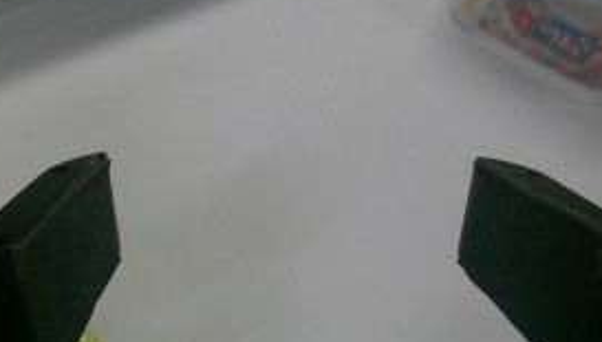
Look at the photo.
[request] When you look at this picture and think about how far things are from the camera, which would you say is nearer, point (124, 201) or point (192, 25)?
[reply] point (124, 201)
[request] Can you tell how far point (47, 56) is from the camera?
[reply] approximately 22 centimetres
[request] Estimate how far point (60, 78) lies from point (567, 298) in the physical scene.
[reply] approximately 21 centimetres
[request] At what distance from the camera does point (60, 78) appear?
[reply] approximately 21 centimetres
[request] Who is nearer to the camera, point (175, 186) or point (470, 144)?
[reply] point (175, 186)
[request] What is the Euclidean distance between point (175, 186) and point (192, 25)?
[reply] approximately 10 centimetres
